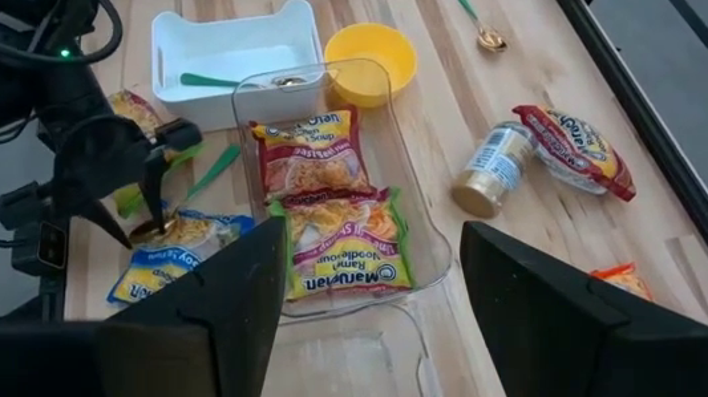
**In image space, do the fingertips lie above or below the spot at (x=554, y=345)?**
above

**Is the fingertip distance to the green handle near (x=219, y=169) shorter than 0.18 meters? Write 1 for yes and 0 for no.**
0

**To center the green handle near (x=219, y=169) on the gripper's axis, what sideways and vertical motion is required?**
0.154 meters left and 0.135 meters down

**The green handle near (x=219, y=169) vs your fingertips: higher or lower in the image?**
higher

